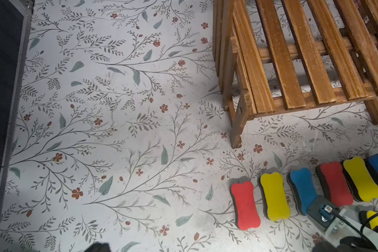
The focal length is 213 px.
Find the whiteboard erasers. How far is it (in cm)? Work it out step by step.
Position in the image: (274, 196)
Edges: (262, 198), (285, 195)
Apparent size = sqrt((285 - 262)^2 + (198 - 195)^2) = 23 px
True size ≈ 3.9 cm
Depth = focal length * true size / apparent size = 213 * 3.9 / 23 = 36.1 cm
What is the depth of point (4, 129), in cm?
41.6
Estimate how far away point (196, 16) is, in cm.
49.9
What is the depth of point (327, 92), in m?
0.267
